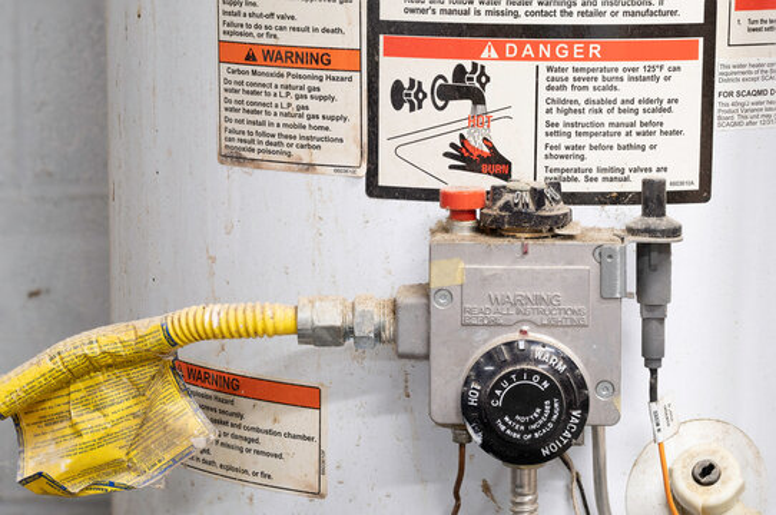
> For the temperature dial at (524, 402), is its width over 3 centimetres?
Yes
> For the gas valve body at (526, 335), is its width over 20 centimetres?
No
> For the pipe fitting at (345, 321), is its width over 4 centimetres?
No
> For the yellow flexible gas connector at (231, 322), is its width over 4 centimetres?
No
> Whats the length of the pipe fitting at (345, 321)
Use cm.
5.0
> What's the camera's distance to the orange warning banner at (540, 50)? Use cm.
82.9
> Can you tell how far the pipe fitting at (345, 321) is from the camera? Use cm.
84.1
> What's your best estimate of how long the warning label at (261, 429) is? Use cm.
10.4
